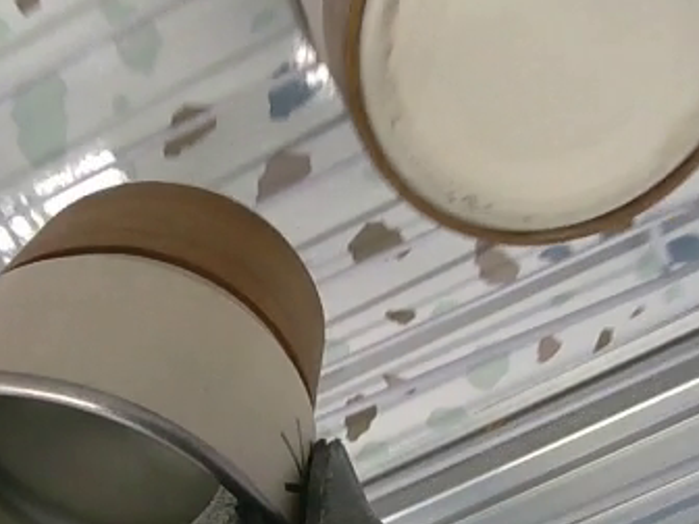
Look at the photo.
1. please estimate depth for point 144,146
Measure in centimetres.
24 cm
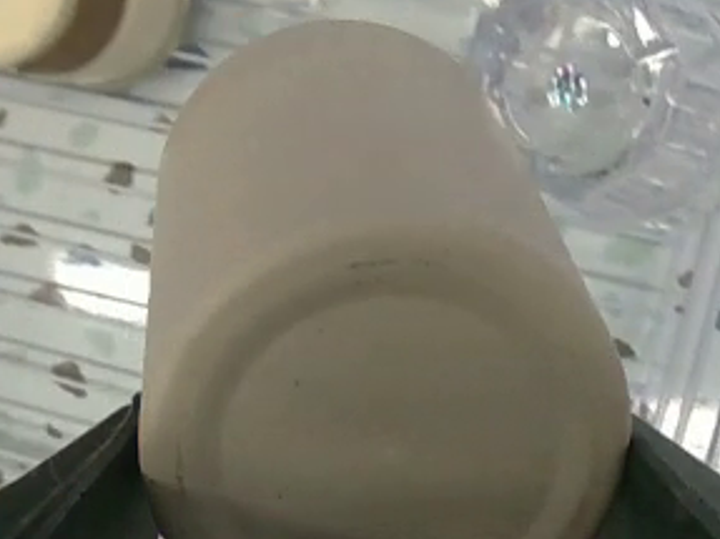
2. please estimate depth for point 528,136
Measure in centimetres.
29 cm
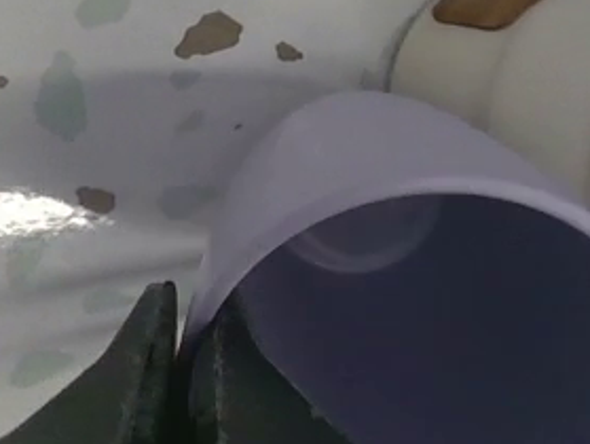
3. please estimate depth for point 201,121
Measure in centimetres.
22 cm
